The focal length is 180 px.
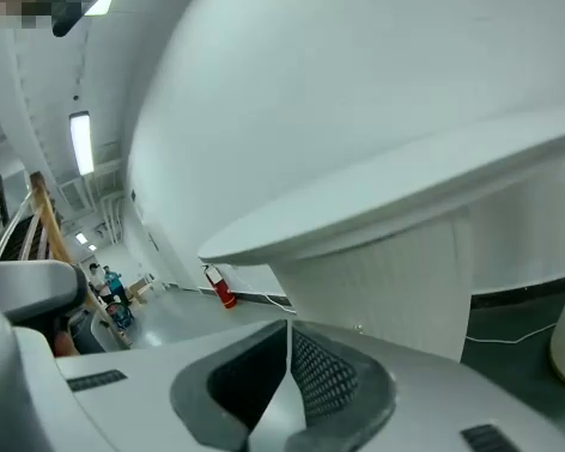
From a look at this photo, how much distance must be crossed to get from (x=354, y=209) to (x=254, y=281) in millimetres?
1401

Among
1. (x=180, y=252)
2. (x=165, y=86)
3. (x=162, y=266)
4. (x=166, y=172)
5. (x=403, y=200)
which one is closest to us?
(x=403, y=200)

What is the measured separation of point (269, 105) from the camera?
0.723 m

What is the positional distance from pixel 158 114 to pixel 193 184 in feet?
2.421

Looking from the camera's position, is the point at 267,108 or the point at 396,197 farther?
the point at 267,108

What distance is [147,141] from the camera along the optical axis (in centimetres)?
155.5

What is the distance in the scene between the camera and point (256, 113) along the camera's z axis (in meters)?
0.774

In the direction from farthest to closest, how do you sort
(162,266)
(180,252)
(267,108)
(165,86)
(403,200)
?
(162,266) > (180,252) > (165,86) > (267,108) > (403,200)

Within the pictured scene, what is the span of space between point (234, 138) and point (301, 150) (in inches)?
16.18

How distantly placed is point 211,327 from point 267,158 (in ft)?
5.162

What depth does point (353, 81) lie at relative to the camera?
0.507 m

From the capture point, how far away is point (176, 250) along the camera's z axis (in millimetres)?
2240

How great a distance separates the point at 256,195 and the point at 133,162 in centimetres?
222.7

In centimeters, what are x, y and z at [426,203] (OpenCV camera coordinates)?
(6.5, -1.1, 6.8)

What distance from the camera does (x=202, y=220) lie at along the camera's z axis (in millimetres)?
1473

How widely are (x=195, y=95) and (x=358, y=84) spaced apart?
3.155 feet

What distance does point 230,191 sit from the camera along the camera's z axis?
3.640 ft

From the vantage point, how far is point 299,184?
806 mm

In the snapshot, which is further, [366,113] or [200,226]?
[200,226]

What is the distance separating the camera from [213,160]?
42.63 inches

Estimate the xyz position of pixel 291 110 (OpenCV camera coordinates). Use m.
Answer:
(0.031, -0.477, 0.680)

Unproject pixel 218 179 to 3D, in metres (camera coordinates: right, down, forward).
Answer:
(-0.414, -0.299, 1.132)

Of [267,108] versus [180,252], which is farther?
[180,252]
